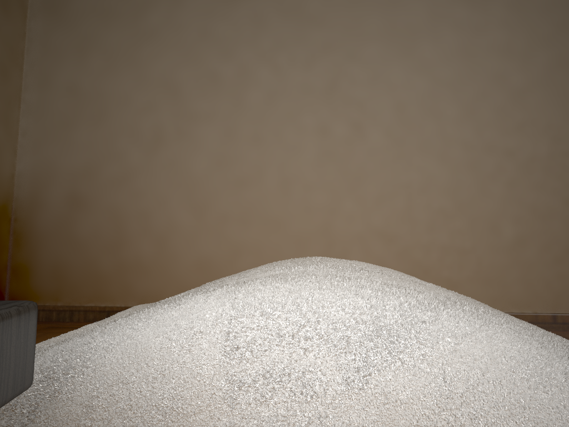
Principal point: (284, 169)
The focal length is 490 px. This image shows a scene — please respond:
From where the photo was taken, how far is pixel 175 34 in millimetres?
3326

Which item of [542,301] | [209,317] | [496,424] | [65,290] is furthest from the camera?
[65,290]

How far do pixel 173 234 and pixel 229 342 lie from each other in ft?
9.44

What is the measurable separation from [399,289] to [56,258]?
3.22 meters

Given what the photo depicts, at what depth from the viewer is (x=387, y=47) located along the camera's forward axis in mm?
3190

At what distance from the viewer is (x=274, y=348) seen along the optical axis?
358mm

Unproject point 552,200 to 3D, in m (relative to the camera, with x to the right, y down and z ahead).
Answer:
(1.62, 0.19, 2.98)

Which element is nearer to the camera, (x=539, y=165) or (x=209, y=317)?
(x=209, y=317)

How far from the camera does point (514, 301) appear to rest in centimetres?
292

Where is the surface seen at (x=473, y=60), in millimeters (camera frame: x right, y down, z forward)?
(1203, -695, 3130)

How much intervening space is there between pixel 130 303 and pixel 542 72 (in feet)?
9.77

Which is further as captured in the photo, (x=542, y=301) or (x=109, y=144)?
(x=109, y=144)

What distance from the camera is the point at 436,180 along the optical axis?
3.05m

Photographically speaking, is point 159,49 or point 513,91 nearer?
point 513,91

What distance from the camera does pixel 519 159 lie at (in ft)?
9.92

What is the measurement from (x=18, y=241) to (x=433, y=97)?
2.86 meters

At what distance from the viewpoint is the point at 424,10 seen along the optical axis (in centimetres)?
320

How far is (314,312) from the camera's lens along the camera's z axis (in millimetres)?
370

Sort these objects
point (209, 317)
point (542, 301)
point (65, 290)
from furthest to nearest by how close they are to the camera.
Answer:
1. point (65, 290)
2. point (542, 301)
3. point (209, 317)

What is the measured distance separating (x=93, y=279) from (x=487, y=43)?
2946 mm

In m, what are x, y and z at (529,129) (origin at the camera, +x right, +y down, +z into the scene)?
(1.52, -0.25, 3.04)

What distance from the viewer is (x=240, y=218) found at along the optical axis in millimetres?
3124

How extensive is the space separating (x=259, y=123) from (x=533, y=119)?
1.72m
